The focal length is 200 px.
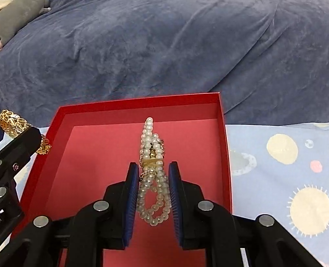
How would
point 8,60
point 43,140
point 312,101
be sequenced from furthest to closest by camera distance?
point 8,60
point 312,101
point 43,140

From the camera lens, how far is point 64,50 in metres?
0.643

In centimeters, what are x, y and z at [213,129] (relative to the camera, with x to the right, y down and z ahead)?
(6.6, -0.5, 26.5)

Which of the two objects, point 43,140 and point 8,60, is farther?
point 8,60

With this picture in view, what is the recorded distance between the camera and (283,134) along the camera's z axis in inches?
9.68

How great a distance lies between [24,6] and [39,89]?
52.2 cm

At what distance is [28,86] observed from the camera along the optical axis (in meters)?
0.763

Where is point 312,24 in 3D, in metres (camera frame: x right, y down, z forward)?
(0.508, -0.346, 0.457)

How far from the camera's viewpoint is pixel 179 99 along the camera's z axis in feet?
0.827

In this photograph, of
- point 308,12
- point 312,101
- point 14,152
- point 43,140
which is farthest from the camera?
point 312,101

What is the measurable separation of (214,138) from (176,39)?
0.436 metres

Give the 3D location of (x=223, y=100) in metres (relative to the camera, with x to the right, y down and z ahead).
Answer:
(0.206, -0.111, 0.669)

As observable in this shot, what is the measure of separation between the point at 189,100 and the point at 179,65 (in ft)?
1.358

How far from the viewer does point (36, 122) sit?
917 mm

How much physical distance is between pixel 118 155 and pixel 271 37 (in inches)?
22.89

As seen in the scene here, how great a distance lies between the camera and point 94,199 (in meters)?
0.237

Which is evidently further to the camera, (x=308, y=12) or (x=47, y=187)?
(x=308, y=12)

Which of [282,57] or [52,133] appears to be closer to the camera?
[52,133]

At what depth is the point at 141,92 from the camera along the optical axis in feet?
2.334

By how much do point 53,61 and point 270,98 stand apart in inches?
32.89

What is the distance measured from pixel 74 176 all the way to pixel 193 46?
512mm

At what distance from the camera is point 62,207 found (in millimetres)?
234

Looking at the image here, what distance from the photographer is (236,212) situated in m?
0.202
